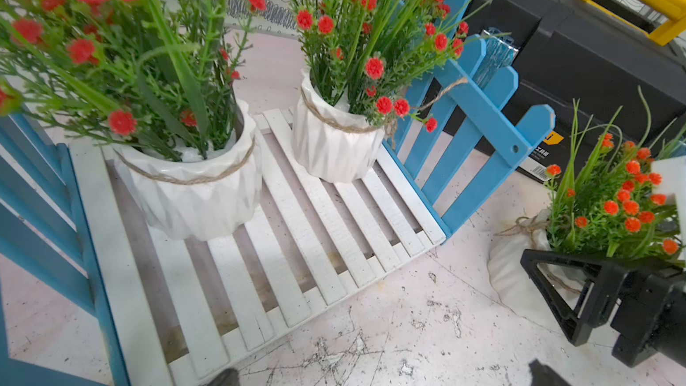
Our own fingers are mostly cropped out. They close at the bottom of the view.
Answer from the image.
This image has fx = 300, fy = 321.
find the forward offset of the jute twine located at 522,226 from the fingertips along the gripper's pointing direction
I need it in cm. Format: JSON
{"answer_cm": 20.8}
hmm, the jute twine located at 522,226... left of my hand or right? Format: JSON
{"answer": "right"}
